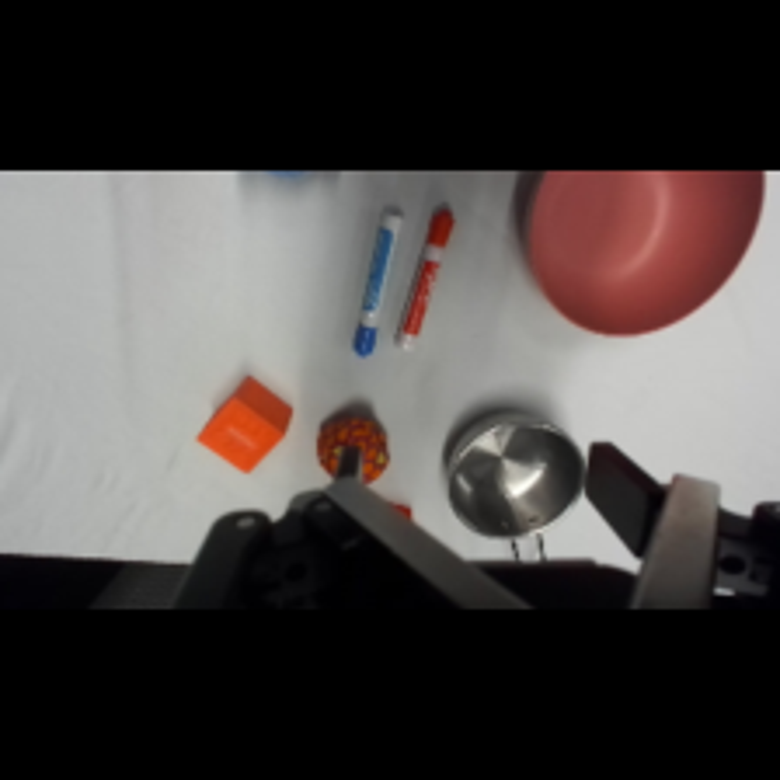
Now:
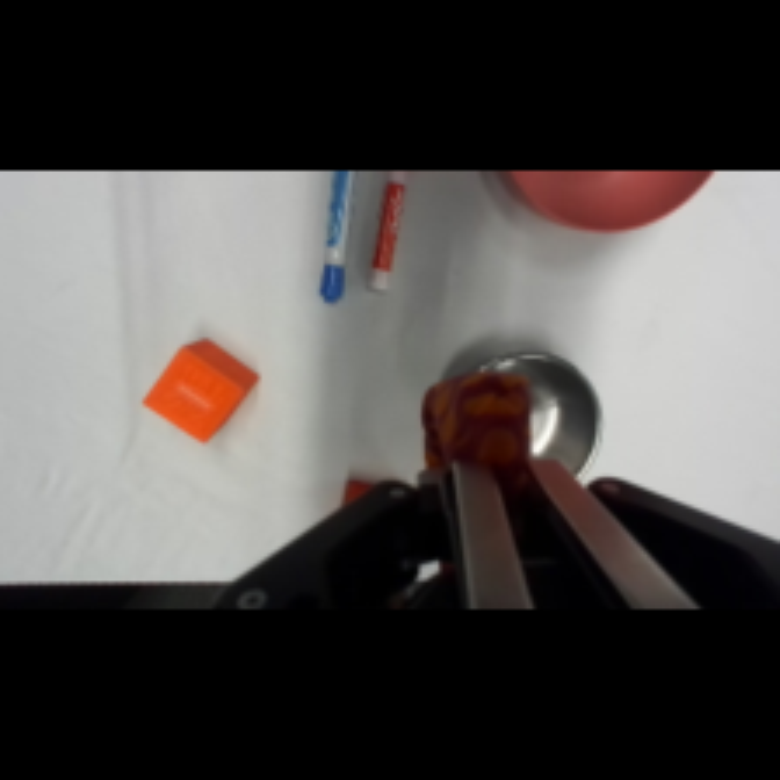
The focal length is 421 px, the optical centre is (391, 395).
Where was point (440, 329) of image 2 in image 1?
[456, 384]
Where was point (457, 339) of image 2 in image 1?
[470, 394]
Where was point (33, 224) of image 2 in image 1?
[98, 266]
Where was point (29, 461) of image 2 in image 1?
[88, 463]
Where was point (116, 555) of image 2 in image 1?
[159, 541]
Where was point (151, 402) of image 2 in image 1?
[203, 438]
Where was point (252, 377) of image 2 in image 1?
[287, 413]
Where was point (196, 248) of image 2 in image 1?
[246, 299]
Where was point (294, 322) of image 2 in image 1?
[328, 368]
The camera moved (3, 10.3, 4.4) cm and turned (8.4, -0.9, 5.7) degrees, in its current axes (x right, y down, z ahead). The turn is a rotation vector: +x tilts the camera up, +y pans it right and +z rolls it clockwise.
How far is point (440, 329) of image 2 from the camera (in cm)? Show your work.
In image 1: (456, 384)
Lens distortion: small
Without the rotation = (456, 384) rotated by (-8.4, 0.9, -5.7) degrees = (465, 439)
Disparity in y = 439 - 329 = 110 px
Pixels from centre = 439 - 395 = 44 px
Depth = (focal length * move down - pixels from centre * move ahead) / disparity = (421 * 10.3 - 44 * 4.4) / 110 = (4336.3 - 193.6) / 110 = 4142.7 / 110 = 37.7 cm
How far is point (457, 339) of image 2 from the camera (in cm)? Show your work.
In image 1: (470, 394)
Lens distortion: small
Without the rotation = (470, 394) rotated by (-8.4, 0.9, -5.7) degrees = (480, 448)
Disparity in y = 448 - 339 = 109 px
Pixels from centre = 448 - 395 = 53 px
Depth = (focal length * move down - pixels from centre * move ahead) / disparity = (421 * 10.3 - 53 * 4.4) / 109 = (4336.3 - 233.2) / 109 = 4103.1 / 109 = 37.6 cm
